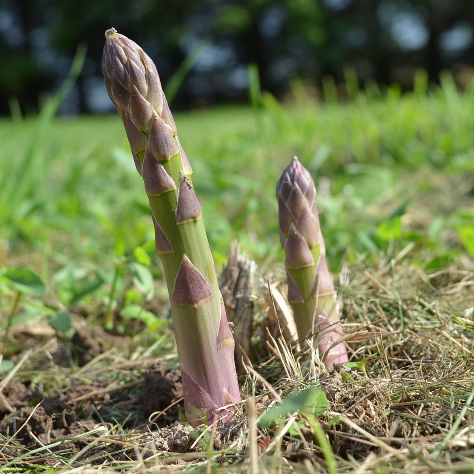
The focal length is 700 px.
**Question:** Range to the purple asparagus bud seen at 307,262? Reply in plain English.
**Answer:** Depth: 26.4 centimetres.

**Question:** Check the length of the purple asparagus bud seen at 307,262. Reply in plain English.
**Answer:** close to 8.0 centimetres

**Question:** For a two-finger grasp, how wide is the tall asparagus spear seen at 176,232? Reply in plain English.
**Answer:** Best guess: 1.6 centimetres.

